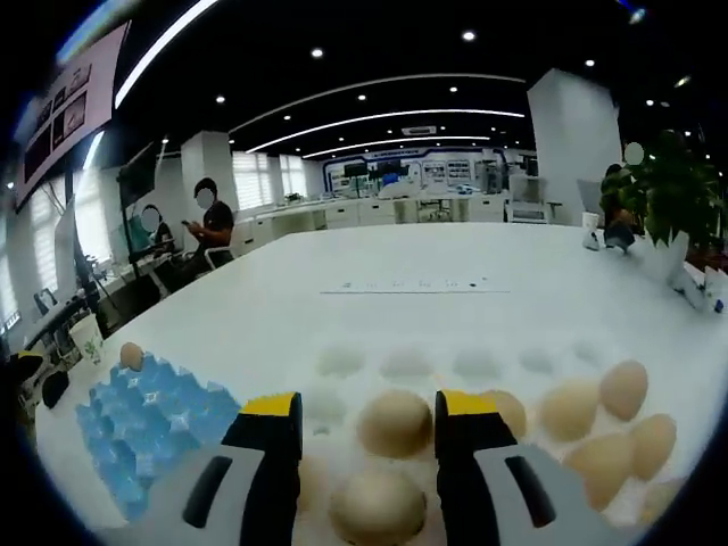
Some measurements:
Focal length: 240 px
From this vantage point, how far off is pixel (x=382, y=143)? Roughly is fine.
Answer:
about 17 feet
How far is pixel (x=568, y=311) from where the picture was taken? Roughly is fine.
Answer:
about 1 foot
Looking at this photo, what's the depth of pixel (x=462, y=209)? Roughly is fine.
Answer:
about 10 feet
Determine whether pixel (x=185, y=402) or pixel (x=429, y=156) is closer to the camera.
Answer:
pixel (x=185, y=402)
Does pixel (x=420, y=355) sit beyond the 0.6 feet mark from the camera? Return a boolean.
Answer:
true
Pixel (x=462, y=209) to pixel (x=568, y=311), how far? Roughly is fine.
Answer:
about 10 feet
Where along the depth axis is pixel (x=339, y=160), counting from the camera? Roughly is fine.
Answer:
about 18 feet
